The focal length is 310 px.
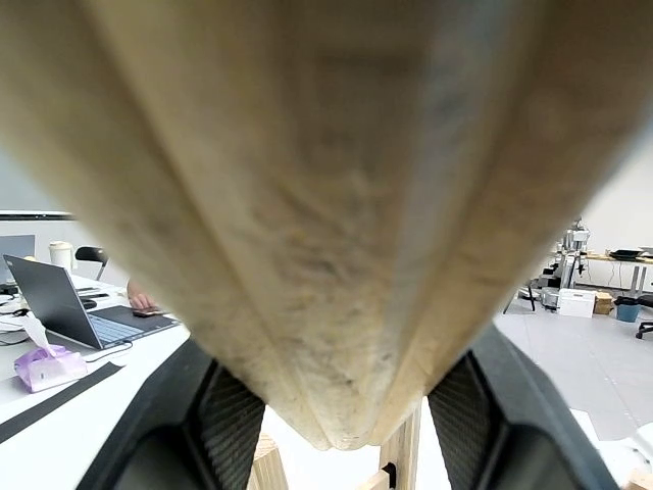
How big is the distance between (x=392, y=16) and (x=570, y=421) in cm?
6.3

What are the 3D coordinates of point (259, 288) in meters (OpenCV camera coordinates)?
(-0.012, 0.004, 0.048)

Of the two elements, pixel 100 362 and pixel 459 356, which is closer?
pixel 459 356

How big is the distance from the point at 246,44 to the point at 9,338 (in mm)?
1202

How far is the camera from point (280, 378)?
2.61 inches

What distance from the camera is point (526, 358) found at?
0.061 m

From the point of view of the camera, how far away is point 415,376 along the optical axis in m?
0.067

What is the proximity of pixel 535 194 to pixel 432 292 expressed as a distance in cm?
1.9

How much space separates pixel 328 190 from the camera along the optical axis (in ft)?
0.122

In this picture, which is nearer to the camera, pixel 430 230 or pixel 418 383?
pixel 430 230

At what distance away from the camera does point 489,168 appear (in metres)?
0.037

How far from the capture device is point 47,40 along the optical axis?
0.030 metres

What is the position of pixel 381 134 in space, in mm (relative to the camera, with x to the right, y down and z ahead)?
(5, -14, 34)

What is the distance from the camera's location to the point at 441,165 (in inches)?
1.43

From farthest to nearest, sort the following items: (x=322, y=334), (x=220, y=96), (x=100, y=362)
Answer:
(x=100, y=362), (x=322, y=334), (x=220, y=96)

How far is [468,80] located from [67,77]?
4.1 centimetres

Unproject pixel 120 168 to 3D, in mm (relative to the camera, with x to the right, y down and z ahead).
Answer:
(-25, -11, 37)

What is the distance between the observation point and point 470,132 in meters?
0.035

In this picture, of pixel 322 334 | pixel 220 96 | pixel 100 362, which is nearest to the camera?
pixel 220 96

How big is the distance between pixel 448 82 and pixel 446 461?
0.076 m

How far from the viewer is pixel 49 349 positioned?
64.5 centimetres

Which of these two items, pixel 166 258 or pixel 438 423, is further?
pixel 438 423
